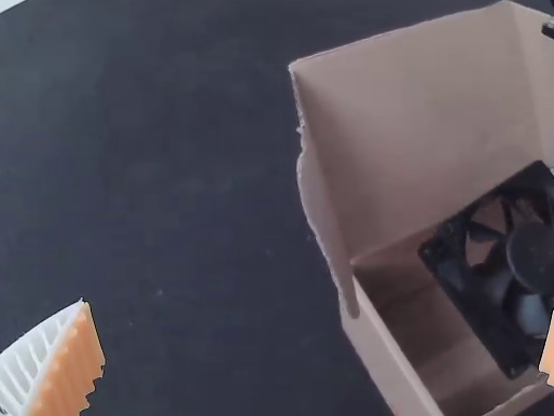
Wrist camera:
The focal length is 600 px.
camera range to the box at pixel column 407, row 384 (mm): 320
line length the box at pixel column 407, row 384 to point column 205, row 231 (mm): 239
which nearer point column 175, row 257 vs point column 390, row 396: point column 390, row 396
